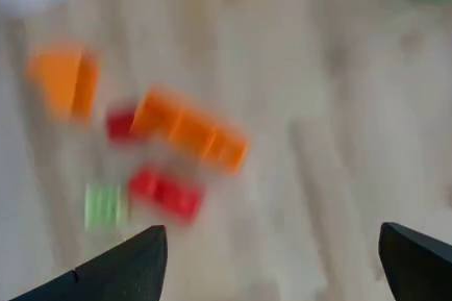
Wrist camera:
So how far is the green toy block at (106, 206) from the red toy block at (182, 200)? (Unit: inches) 3.0
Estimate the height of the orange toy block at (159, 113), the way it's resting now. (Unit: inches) 2.3
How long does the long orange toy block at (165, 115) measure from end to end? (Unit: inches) 3.8
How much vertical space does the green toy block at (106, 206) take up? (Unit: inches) 0.9
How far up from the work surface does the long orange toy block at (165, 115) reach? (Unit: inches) 2.2
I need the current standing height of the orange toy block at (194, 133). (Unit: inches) 1.7
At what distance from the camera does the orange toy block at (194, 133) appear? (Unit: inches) 11.2
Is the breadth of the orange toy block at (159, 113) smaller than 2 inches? Yes
